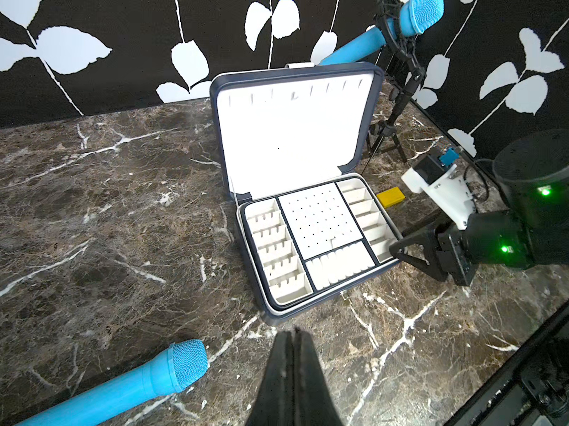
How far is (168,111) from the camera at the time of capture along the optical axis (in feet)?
1.771

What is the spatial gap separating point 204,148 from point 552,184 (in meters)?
0.505

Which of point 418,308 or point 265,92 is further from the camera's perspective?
point 418,308

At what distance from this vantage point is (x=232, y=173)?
345 mm

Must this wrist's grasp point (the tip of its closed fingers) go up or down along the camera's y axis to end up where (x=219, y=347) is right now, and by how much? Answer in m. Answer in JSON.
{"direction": "down", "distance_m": 0.122}

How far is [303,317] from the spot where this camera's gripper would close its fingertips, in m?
0.286

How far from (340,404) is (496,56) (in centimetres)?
79.4

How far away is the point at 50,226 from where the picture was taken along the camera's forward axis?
15.09 inches

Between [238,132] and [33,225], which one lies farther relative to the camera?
[33,225]

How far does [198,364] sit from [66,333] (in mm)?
182

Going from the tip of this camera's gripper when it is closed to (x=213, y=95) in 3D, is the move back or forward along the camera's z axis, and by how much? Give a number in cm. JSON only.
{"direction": "forward", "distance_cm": 17.0}

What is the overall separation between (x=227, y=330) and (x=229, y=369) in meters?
0.044

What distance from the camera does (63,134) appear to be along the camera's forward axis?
0.472m

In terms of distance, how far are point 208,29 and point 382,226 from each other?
50.9cm

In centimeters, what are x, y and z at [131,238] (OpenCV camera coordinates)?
(-24.2, 3.7, 38.9)

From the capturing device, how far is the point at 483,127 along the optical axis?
0.634 metres

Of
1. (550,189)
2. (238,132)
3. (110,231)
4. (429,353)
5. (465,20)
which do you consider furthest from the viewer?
(465,20)

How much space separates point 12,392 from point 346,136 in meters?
0.513

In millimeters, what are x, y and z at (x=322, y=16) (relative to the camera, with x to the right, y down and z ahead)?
(95, -456, 575)

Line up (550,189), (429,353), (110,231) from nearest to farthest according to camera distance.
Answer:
(550,189)
(429,353)
(110,231)

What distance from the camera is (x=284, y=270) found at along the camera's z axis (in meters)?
0.326

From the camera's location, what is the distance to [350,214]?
14.90 inches

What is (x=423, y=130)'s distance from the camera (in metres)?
0.641

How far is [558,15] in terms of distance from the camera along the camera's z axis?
0.460 meters

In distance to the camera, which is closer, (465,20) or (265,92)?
(265,92)

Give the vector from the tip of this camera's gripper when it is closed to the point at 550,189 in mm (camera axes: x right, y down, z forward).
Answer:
(199, -65, 77)

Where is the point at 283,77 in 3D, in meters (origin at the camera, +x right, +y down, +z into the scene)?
(-0.001, -0.150, 0.279)
